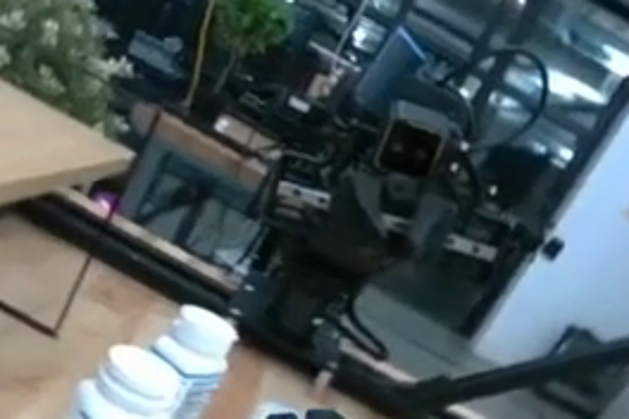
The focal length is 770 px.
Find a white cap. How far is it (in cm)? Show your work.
Position in the image: (203, 332)
Endpoints: (178, 320), (232, 344)
Size in the image = √((232 − 178)² + (344 − 320)²) = 59 px
Real size ≈ 3.8 cm
Depth = focal length × real size ÷ size in the image = 770 × 3.8 ÷ 59 = 49.6 cm
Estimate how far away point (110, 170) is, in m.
0.478
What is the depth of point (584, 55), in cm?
417.7
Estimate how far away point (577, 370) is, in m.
0.743
